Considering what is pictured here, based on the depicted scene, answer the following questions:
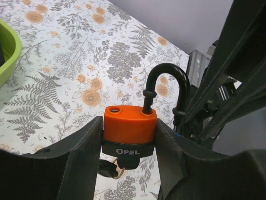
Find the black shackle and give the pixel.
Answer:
(166, 83)

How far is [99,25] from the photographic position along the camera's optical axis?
1.658ft

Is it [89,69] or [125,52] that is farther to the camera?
[125,52]

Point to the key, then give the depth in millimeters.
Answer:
(108, 168), 164 millimeters

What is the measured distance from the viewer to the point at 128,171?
35.5cm

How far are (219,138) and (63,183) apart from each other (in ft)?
1.817

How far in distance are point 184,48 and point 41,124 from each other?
1.935ft

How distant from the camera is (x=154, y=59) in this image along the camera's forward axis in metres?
0.541

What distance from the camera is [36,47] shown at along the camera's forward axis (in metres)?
0.389

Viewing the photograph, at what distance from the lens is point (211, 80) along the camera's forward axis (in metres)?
0.123

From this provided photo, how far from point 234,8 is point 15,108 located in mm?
370

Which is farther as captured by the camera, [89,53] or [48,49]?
[89,53]

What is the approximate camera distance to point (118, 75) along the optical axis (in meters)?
0.454

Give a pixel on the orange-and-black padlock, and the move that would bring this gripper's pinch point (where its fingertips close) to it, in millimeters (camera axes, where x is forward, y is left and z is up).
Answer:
(130, 129), offset (-24, -1, -4)

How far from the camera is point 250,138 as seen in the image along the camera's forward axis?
57.7 centimetres

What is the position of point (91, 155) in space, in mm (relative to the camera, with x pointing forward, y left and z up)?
(101, 23, -33)

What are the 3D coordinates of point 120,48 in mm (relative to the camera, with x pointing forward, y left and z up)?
(498, 29, 160)

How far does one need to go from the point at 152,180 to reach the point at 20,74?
0.374 metres

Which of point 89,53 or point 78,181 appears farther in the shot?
point 89,53

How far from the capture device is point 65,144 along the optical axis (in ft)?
0.274
